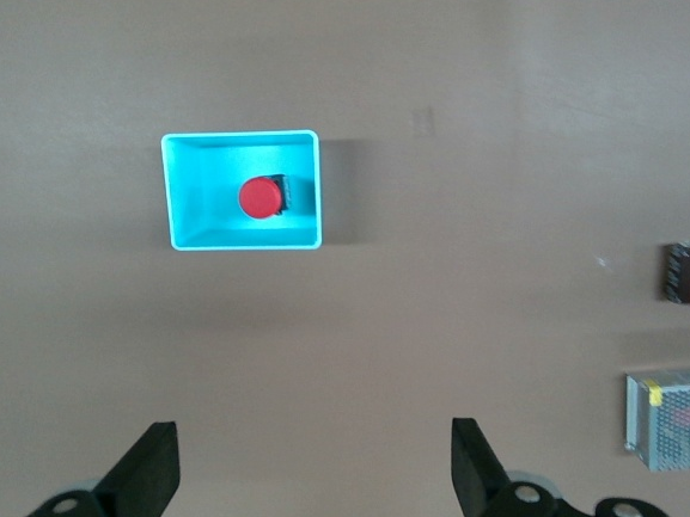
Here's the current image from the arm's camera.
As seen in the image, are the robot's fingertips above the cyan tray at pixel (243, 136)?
No.
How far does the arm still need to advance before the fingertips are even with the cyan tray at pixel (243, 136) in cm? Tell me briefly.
Roughly 27.2 cm ahead of the tips.
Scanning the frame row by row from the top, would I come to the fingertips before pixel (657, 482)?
Yes.
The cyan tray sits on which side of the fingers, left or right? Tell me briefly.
From what I can see, left.
